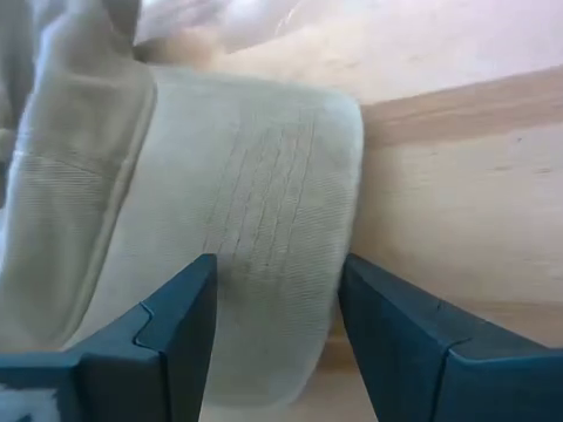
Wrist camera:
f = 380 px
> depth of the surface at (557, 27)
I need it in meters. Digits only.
0.118
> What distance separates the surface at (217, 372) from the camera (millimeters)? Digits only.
120
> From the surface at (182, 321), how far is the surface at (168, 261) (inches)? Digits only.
2.4
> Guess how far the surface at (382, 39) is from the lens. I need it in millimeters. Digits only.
146
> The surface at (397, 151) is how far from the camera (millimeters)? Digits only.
136
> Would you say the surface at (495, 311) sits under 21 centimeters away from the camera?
yes
